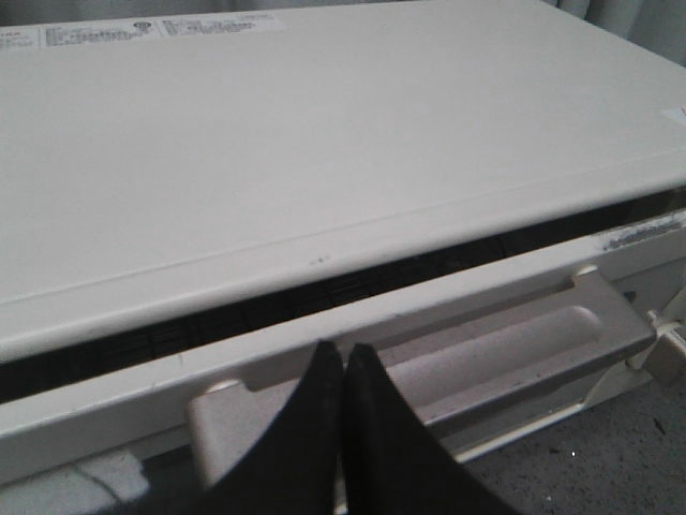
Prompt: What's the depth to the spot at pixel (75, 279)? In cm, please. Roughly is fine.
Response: I'd say 12 centimetres.

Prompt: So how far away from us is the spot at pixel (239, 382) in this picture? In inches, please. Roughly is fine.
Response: Approximately 5 inches.

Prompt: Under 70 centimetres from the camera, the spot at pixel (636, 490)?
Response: yes

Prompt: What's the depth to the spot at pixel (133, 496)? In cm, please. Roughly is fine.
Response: Around 17 centimetres.

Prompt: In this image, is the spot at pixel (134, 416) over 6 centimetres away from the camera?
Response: yes

